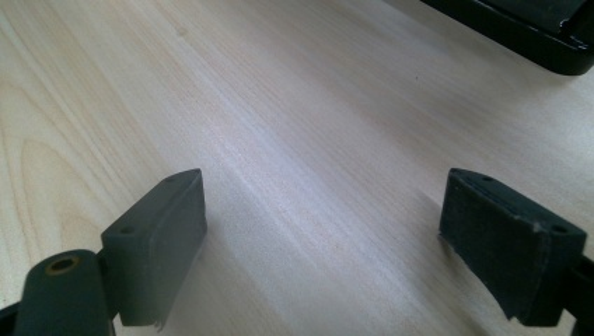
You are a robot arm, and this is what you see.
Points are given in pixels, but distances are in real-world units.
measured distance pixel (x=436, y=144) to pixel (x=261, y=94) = 7.5 cm
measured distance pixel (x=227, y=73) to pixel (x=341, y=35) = 5.9 cm
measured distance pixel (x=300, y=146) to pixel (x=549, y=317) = 8.5 cm
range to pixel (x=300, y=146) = 11.9 cm
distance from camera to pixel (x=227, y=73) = 13.9 cm
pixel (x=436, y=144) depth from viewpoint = 11.8 cm
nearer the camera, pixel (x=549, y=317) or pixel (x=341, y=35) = Pixel (x=549, y=317)
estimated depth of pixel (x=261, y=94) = 13.2 cm
